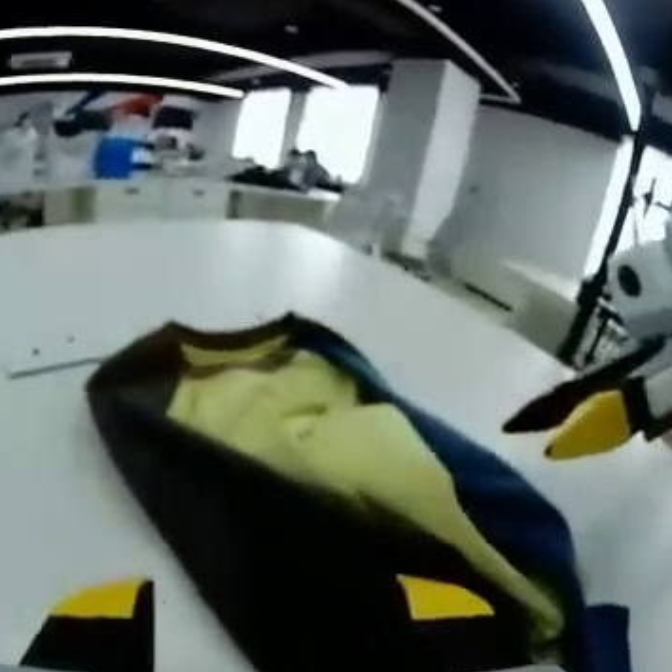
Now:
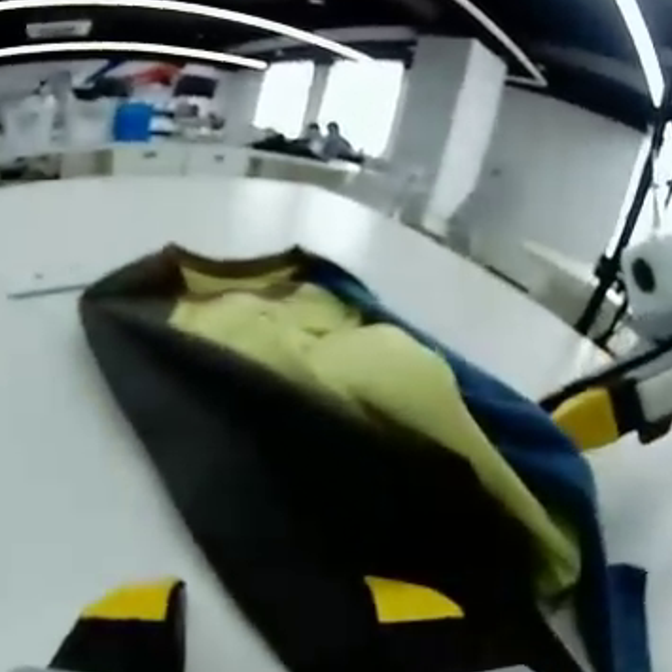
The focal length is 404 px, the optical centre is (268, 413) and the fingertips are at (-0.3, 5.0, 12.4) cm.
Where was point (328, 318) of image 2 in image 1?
[324, 389]
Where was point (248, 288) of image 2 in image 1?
[246, 361]
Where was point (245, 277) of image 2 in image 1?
[241, 348]
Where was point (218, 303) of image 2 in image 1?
[218, 382]
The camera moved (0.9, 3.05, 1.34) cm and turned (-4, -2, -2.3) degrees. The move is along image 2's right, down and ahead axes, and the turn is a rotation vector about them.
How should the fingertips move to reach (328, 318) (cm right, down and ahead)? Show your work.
Same point in image 1: (324, 389)
Lens distortion: small
With the camera's turn undone = (324, 389) rotated by (4, 2, 2.3) degrees = (340, 363)
Shift in y = 363 - 318 = 45 px
Pixels from centre = 363 - 413 = -50 px
Depth = (focal length × move down - pixels from centre × move ahead) / shift = (404 × 3.05 - (-50) × 1.34) / 45 = (1232.2 - (-67)) / 45 = 1299.2 / 45 = 28.9 cm
Right of the camera ≈ 4.4 cm
Down from the camera ≈ -6.9 cm
Offset = (right, down, depth) - fingertips = (4.4, -6.9, 28.9) - (-0.3, 5.0, 12.4) = (4.7, -11.9, 16.5) cm
Between the fingers? no
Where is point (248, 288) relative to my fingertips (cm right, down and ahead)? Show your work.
Same point in image 1: (246, 361)
Lens distortion: too large to triangulate
Depth ≈ 30.6 cm
Right of the camera ≈ -1.5 cm
Down from the camera ≈ -9.8 cm
Offset = (right, down, depth) - fingertips = (-1.5, -9.8, 30.6) - (-0.3, 5.0, 12.4) = (-1.2, -14.8, 18.2) cm
Between the fingers? no
